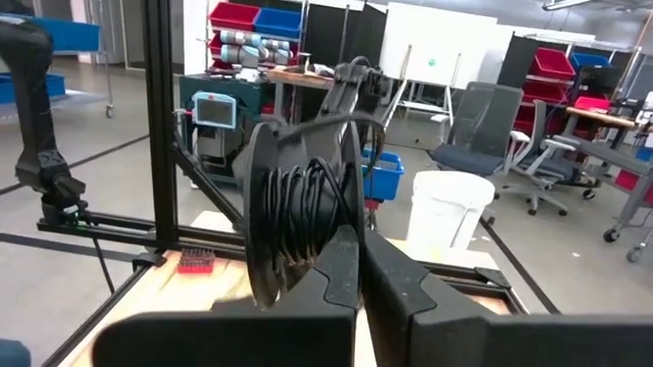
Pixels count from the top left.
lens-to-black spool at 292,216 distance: 0.12 m
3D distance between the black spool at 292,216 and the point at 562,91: 4.65 m
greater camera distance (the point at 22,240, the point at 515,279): the point at 515,279
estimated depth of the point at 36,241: 1.77 m
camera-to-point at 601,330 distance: 0.04 m
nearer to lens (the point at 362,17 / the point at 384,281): the point at 384,281
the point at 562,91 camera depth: 3.75 m
